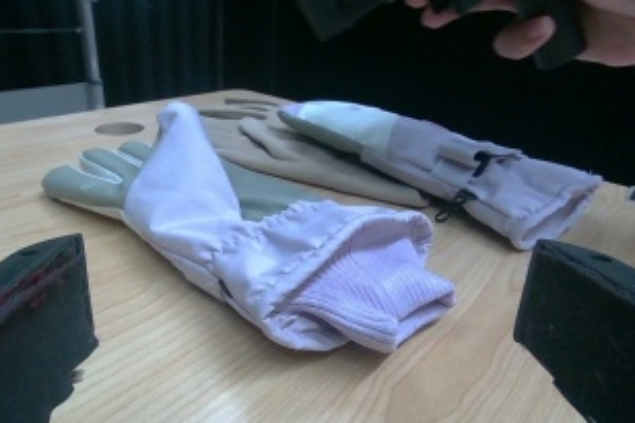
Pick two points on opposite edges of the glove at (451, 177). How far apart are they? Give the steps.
Physical size: about 22.6 cm
Opposite edges: (287, 124), (575, 218)
Size in the image = sqrt((575 - 287)^2 + (218 - 124)^2) = 303 px
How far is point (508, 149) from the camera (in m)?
0.297
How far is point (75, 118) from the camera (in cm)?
48.9
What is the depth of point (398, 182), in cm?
33.8
